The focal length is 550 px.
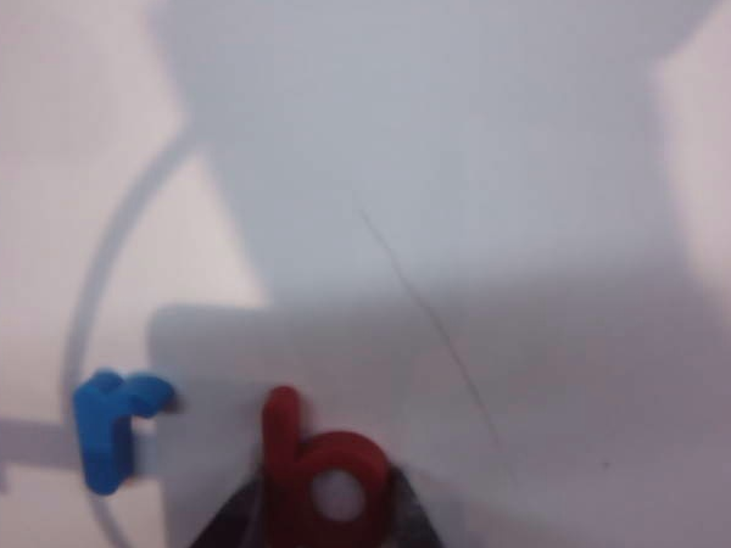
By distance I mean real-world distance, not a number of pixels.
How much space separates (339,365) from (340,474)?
2.0cm

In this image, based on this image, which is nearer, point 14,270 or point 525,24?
point 525,24

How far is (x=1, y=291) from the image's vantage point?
0.337ft

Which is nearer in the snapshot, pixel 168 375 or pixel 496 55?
pixel 496 55

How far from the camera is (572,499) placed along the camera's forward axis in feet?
0.325

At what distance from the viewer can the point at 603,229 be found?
8.5 centimetres

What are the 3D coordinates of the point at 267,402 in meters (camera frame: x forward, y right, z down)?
(0.097, -0.017, 0.022)

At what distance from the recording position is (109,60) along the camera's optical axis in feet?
0.287

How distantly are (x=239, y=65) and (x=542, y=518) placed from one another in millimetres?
93

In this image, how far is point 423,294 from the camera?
92 mm

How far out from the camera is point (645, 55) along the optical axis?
7.7 centimetres

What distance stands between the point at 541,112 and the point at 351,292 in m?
0.041

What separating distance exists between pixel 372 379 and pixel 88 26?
2.86 inches

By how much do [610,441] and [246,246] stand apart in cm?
7.0

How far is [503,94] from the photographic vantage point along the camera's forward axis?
3.18 inches

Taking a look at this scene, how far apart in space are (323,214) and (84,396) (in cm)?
5.4

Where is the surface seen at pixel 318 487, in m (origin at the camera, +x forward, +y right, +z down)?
(0.101, -0.008, 0.038)

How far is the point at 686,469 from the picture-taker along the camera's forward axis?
0.094 meters

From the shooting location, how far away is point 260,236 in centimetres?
9.3

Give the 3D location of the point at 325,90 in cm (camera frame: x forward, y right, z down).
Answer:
(8.4, -0.6, -2.8)
